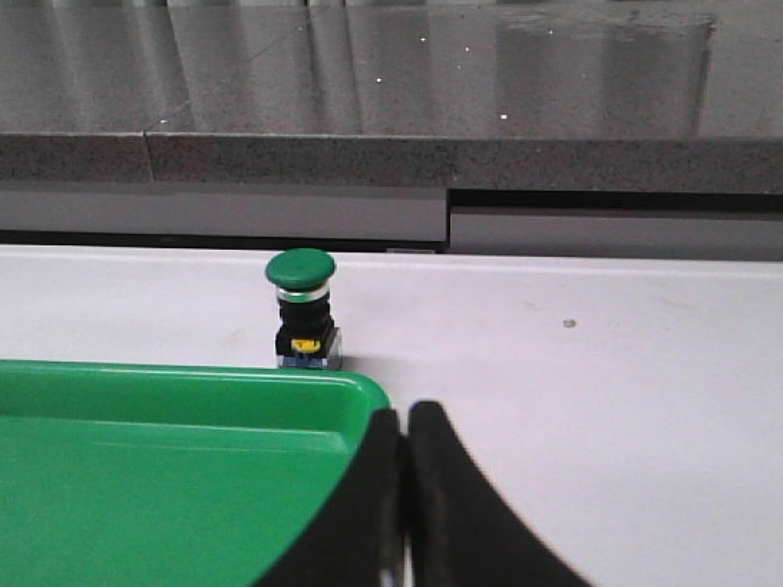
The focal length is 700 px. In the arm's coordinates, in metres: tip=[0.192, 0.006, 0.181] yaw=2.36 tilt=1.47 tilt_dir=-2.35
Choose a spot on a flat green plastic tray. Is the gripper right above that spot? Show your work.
Flat green plastic tray: at (132, 468)
Spot straight below the gripper: below the picture
Offset right in the picture: about -0.143 m
Offset up in the picture: about 0.185 m
Picture right, in the arm's axes = (cos(yaw), sin(yaw)) = (cos(2.36), sin(2.36)) = (-0.710, 0.704)
Picture up, in the arm's axes = (-sin(yaw), cos(yaw)) = (-0.704, -0.710)
Move = offset right * picture right + offset up * picture up = -0.143 * (-0.710, 0.704) + 0.185 * (-0.704, -0.710) = (-0.029, -0.232) m
Target = tip + move = (0.192, 0.006) + (-0.029, -0.232) = (0.163, -0.226) m
Length of the move = sqrt((-0.029)^2 + (-0.232)^2) = 0.234 m
Lined up (within 0.02 m)? 0.234 >= 0.02, so no
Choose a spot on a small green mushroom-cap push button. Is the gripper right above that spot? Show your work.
Small green mushroom-cap push button: at (301, 270)
Spot straight below the gripper: below the picture
Offset right in the picture: about -0.060 m
Offset up in the picture: about 0.249 m
Picture right, in the arm's axes = (cos(yaw), sin(yaw)) = (cos(2.36), sin(2.36)) = (-0.710, 0.704)
Picture up, in the arm's axes = (-sin(yaw), cos(yaw)) = (-0.704, -0.710)
Move = offset right * picture right + offset up * picture up = -0.060 * (-0.710, 0.704) + 0.249 * (-0.704, -0.710) = (-0.133, -0.219) m
Target = tip + move = (0.192, 0.006) + (-0.133, -0.219) = (0.059, -0.213) m
Length of the move = sqrt((-0.133)^2 + (-0.219)^2) = 0.256 m
Lined up (within 0.02 m)? 0.256 >= 0.02, so no
